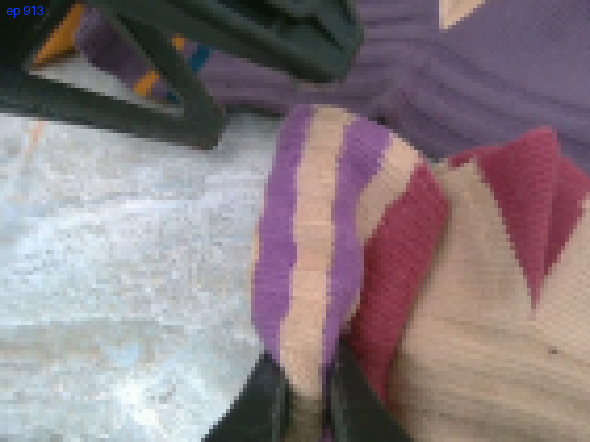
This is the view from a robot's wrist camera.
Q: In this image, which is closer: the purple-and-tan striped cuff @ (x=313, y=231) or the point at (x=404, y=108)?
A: purple-and-tan striped cuff @ (x=313, y=231)
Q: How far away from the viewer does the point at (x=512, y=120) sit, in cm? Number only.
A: 12.2
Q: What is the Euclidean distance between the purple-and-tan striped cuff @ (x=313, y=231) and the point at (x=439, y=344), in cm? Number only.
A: 4.6
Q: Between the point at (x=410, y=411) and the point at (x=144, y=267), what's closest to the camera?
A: point at (x=410, y=411)
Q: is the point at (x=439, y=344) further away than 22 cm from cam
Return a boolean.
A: False
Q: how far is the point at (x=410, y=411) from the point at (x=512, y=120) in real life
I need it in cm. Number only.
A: 9.9
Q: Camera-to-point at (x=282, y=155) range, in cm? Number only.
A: 9.3
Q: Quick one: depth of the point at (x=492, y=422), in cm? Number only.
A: 8.8
